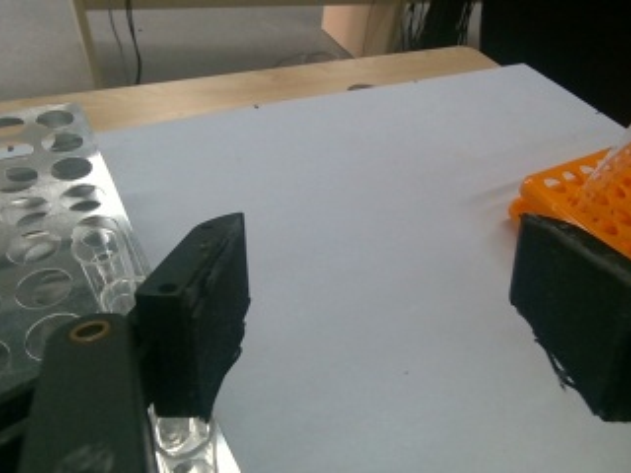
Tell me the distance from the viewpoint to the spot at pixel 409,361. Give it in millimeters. 249 millimeters
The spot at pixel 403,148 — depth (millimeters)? 396 millimeters
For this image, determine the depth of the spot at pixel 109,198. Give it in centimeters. 20.9 centimeters
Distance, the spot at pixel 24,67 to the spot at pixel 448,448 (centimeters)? 199.3 centimeters
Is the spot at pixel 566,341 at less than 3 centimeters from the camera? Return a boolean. false
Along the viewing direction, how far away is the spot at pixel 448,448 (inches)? 8.6 inches
